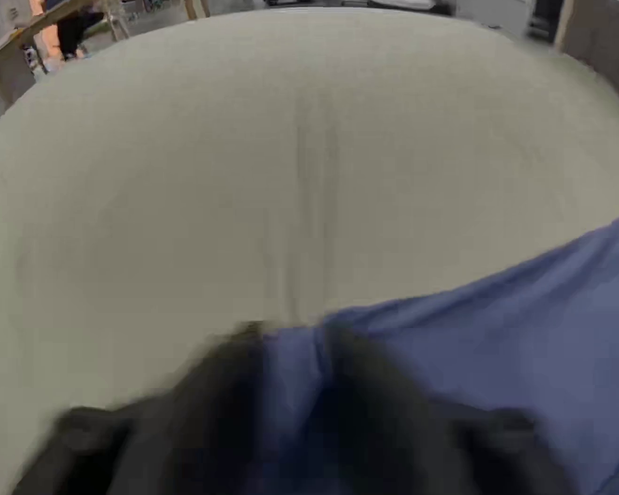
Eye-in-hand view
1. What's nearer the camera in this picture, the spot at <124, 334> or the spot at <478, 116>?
the spot at <124, 334>
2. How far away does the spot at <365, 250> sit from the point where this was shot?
15.9 cm
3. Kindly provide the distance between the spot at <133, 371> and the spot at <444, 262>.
19.3 cm
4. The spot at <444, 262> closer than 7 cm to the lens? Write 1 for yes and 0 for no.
0
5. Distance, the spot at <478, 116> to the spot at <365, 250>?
22.8 cm
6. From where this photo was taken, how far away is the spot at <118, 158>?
20.9 cm
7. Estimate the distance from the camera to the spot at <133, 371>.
11.8 cm
